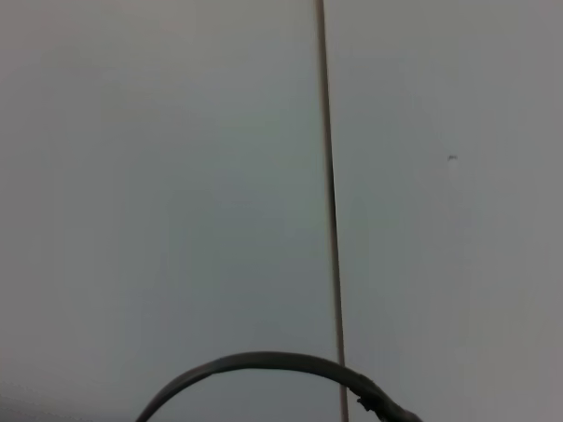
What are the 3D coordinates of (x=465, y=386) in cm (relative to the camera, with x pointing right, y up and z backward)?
(12.2, -11.6, -37.6)

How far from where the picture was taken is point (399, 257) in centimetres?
37.5

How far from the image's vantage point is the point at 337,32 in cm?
36.3

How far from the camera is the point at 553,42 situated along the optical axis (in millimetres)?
326

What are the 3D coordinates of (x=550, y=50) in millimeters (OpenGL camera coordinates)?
(155, 92, -327)

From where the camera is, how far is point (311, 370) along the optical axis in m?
0.41

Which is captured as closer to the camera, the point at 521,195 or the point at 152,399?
the point at 521,195

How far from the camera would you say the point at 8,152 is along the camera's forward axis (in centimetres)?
47.2

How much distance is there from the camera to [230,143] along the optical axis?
401 millimetres

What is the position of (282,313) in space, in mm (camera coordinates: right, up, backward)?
(1, -74, -409)

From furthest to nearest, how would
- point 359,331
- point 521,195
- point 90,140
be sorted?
point 90,140, point 359,331, point 521,195

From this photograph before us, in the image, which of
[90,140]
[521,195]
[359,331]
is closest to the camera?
[521,195]

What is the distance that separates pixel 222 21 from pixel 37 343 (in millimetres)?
316

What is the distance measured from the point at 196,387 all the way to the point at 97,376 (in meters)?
0.09

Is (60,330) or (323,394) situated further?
(60,330)

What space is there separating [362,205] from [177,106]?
0.15 meters

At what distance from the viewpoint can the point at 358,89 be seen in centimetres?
36.5

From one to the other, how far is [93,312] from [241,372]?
0.14m

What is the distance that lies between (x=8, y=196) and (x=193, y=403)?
0.760ft

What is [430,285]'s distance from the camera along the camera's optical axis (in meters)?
0.37

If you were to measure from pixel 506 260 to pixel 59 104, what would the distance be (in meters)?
0.35

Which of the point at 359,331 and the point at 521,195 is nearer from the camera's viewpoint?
the point at 521,195

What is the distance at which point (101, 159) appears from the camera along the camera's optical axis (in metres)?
0.44
